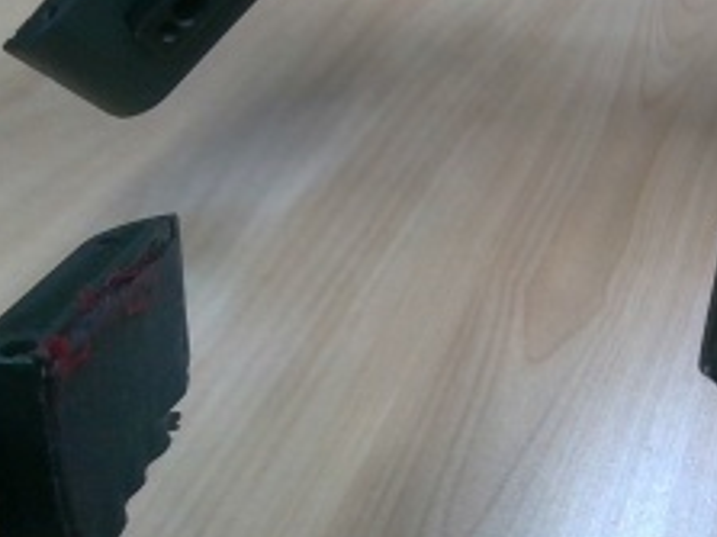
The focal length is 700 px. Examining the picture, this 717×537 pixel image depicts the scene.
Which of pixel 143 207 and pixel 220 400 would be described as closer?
pixel 220 400

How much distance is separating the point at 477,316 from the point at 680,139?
11.7cm

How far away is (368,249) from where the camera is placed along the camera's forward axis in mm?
219

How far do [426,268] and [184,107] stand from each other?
0.105 m

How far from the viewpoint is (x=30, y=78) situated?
250mm

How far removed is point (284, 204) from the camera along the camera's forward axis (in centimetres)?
22.7

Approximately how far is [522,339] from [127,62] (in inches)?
5.33

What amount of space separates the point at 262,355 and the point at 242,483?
0.036 meters

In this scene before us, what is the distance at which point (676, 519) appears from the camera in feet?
0.585

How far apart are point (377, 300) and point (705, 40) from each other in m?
0.200

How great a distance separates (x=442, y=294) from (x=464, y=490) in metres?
0.059

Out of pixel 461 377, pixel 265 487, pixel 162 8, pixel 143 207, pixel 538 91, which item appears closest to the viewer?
pixel 162 8

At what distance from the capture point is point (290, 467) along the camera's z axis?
180mm

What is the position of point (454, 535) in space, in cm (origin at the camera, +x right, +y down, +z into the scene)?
(2.4, 6.5, 17.3)

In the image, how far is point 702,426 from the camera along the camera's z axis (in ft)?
0.634

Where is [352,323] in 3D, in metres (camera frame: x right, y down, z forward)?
(-0.002, 0.016, 0.204)

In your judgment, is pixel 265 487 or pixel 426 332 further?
pixel 426 332

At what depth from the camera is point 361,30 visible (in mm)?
279

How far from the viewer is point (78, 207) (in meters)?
0.220

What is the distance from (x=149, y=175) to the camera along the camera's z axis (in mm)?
229

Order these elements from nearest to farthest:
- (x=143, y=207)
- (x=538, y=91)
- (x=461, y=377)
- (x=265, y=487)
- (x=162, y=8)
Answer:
(x=162, y=8)
(x=265, y=487)
(x=461, y=377)
(x=143, y=207)
(x=538, y=91)

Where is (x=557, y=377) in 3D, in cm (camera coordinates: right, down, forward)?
(5.7, 3.1, 19.9)
